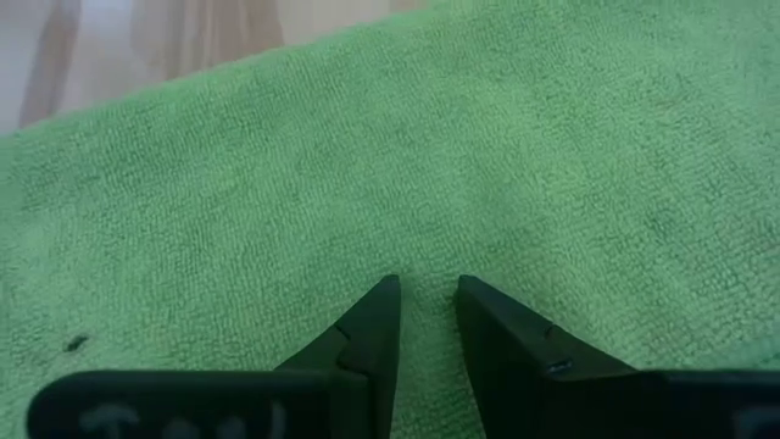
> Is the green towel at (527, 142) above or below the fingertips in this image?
above
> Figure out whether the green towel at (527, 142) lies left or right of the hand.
right
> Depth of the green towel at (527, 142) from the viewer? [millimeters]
124
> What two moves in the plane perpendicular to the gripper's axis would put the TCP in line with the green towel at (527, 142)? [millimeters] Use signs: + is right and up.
[32, 36]
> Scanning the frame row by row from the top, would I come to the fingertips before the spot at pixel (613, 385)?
yes
